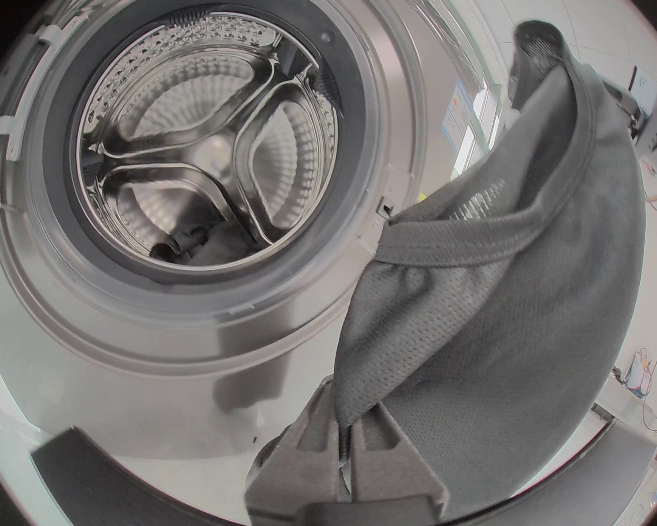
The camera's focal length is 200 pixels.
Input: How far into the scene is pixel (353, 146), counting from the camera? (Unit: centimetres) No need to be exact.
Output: 19 centimetres
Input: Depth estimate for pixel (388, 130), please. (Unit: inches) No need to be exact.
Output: 7 inches
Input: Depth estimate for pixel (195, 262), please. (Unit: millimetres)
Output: 229 millimetres
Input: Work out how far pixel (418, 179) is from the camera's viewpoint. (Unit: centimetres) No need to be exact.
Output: 22 centimetres
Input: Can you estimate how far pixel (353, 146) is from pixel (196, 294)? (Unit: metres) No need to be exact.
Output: 0.21 metres
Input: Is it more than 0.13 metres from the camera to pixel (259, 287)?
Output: yes
